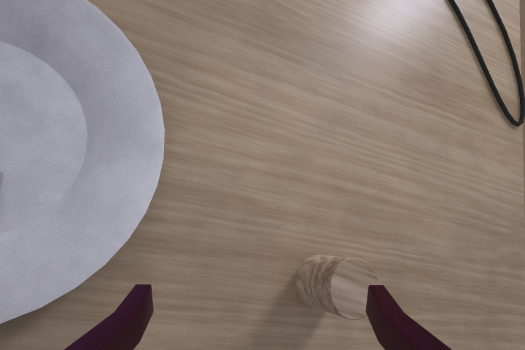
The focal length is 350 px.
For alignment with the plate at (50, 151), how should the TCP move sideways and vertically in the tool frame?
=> 108 mm to the left, then 46 mm up
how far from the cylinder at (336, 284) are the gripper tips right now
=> approximately 68 mm
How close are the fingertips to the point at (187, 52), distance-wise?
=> approximately 159 mm
